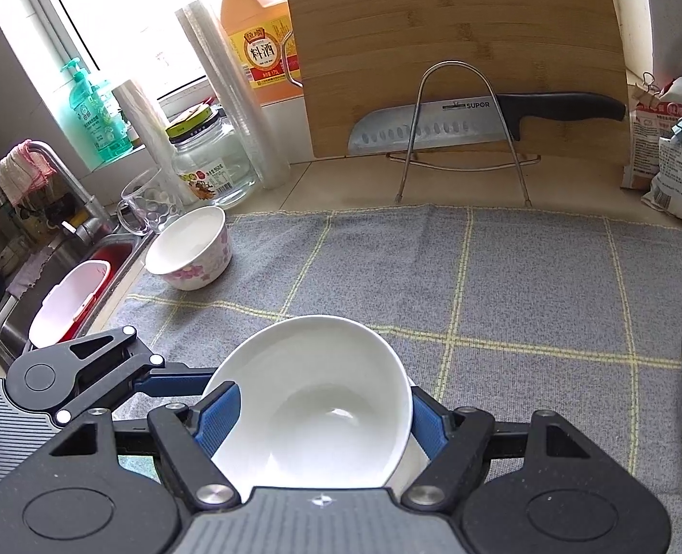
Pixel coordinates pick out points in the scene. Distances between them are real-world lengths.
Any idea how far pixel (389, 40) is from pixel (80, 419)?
Around 385 millimetres.
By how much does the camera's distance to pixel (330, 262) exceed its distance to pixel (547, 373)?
Depth difference is 141 millimetres.
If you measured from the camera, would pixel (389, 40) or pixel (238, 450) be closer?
Should be pixel (238, 450).
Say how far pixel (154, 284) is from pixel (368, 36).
approx 394 millimetres
